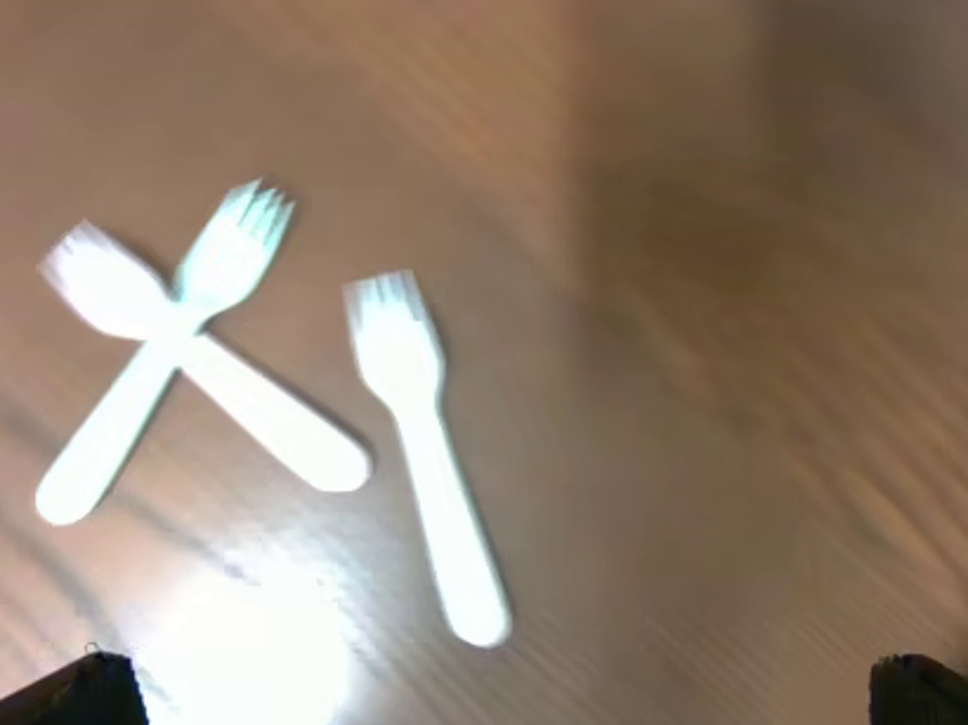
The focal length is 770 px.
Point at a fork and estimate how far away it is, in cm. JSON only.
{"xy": [402, 364], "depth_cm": 31.7}
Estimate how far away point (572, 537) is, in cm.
32.7
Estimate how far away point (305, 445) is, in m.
0.32
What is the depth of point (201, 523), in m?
0.32
